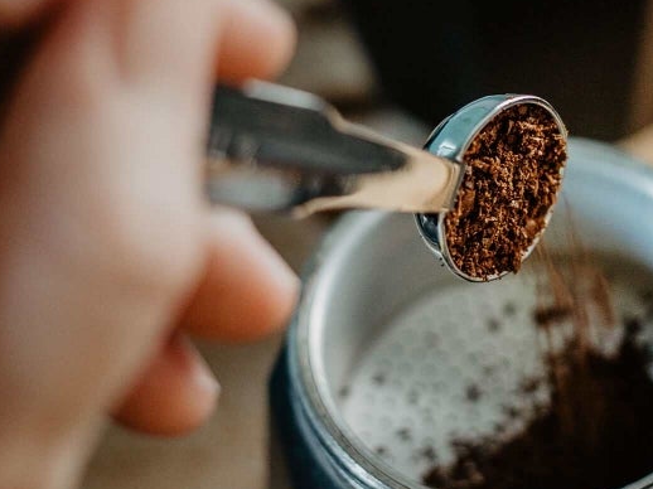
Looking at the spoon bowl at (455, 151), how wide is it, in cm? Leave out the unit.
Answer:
2.6
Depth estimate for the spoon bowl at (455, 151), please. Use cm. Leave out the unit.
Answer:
26.2
